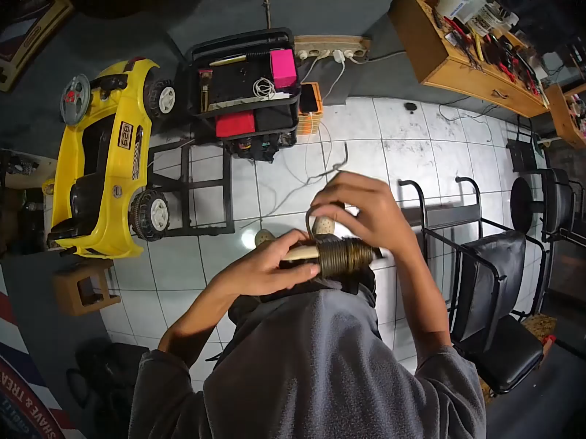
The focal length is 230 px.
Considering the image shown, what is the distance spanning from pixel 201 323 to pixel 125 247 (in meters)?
0.40

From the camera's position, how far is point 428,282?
0.27 m

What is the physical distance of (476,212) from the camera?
1.07 meters

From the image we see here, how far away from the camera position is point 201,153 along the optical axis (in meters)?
1.26

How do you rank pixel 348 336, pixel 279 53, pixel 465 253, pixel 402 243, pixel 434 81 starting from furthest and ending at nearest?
pixel 465 253
pixel 279 53
pixel 434 81
pixel 348 336
pixel 402 243

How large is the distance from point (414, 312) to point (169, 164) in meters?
1.46

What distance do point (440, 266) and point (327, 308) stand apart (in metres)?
1.38

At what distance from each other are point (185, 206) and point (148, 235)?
2.493 ft

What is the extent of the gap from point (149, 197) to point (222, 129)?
1.542ft

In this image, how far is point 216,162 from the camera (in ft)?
4.12

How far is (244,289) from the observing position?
25.7 cm

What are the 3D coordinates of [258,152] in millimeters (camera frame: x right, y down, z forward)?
(-183, -362, 1172)

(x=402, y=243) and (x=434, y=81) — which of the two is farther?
(x=434, y=81)

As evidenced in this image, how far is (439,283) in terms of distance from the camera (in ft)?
4.21

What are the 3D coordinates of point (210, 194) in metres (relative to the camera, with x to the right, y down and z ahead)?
(-0.486, -0.153, 1.268)

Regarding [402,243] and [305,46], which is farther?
[305,46]

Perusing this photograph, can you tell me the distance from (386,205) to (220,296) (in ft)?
0.73

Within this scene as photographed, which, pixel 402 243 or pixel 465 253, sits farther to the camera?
pixel 465 253

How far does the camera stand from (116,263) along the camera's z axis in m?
1.28

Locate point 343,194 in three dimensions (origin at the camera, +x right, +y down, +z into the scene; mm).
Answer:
(52, -26, 227)

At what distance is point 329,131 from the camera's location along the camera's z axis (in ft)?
4.13

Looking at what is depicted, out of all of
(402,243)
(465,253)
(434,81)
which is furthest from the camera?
(465,253)

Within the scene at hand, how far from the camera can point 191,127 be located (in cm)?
126.9
